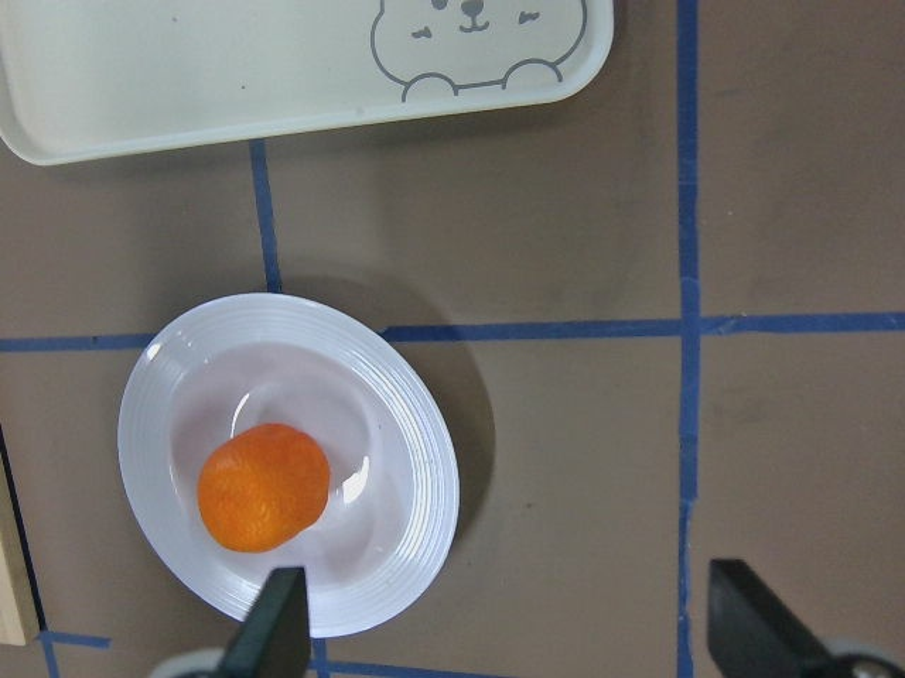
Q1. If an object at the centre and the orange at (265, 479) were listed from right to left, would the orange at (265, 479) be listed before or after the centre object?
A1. After.

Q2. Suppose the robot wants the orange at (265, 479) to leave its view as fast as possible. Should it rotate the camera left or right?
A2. Right.

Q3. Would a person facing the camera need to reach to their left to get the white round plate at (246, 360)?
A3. No.

